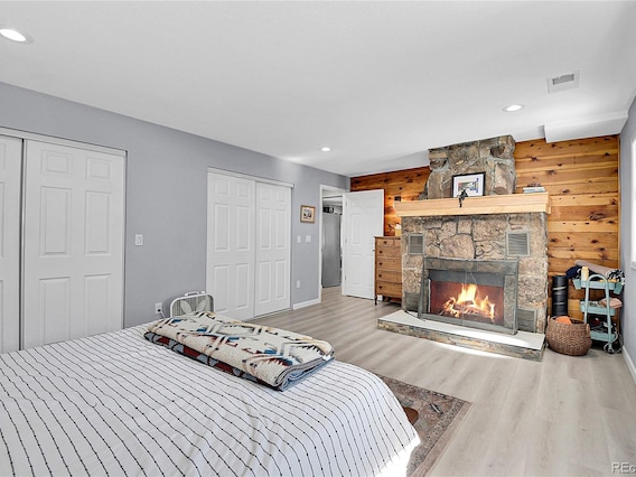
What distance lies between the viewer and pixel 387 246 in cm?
557

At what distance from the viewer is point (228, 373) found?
4.96 ft

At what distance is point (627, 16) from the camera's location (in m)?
1.75

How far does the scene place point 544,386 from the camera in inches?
102

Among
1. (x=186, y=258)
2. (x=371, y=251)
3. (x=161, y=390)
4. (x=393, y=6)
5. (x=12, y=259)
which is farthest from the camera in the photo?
(x=371, y=251)

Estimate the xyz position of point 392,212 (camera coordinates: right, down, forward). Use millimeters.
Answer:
(1350, -476, 5930)

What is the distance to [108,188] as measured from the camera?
328 cm

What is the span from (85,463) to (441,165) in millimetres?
4527

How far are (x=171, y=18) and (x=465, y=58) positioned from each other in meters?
1.82

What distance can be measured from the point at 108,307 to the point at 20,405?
7.67 ft

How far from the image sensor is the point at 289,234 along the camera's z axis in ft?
17.2

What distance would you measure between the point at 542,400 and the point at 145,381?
2.64m

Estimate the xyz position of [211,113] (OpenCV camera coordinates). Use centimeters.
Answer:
(-104, -122, 325)

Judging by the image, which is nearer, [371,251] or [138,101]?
[138,101]

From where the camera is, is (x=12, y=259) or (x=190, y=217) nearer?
(x=12, y=259)

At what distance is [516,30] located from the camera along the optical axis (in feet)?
6.18

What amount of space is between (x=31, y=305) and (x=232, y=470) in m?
2.95

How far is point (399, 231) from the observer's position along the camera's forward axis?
571cm

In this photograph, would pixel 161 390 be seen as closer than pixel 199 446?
No

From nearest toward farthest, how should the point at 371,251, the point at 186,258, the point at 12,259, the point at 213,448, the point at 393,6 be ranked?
1. the point at 213,448
2. the point at 393,6
3. the point at 12,259
4. the point at 186,258
5. the point at 371,251

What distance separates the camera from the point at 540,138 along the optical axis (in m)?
3.97

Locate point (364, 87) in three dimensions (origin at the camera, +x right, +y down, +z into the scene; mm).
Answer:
(373, -1204, 2628)

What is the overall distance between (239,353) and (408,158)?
4209mm
